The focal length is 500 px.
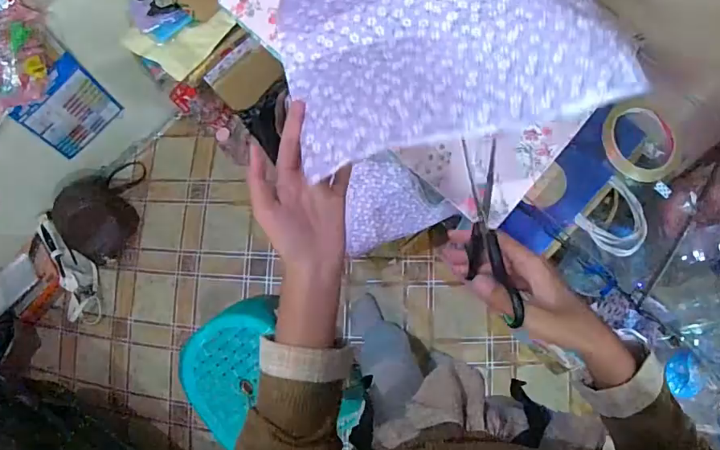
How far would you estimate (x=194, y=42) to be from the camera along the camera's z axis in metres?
1.085

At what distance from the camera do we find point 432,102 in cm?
40.0

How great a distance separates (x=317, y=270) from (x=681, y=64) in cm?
48.7

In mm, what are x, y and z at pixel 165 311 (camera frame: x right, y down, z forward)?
(-644, 295, 1532)

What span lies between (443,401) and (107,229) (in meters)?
1.447

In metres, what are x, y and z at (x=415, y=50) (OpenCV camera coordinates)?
(0.050, -0.161, 0.436)

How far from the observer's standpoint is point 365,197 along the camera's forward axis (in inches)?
45.24

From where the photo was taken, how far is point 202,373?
0.953 m

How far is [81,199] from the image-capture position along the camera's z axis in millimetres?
1507

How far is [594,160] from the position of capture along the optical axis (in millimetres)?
619

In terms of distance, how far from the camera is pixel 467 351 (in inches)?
54.66

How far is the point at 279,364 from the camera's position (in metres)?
0.408

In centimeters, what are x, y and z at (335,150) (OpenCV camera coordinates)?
(-2.0, -6.1, 40.3)

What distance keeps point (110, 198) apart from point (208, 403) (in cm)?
95.2

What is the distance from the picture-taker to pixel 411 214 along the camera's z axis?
3.822 feet
